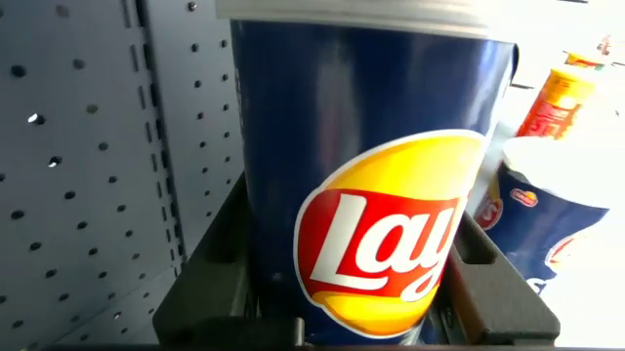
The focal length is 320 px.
For this image, determine the depth of the surface at [33, 23]. (Unit: inches) 5.9
the surface at [242, 218] further than 8 in from cam
True or false? false
I need to know which is nearer the camera, the surface at [9, 221] or the surface at [225, 168]. surface at [9, 221]
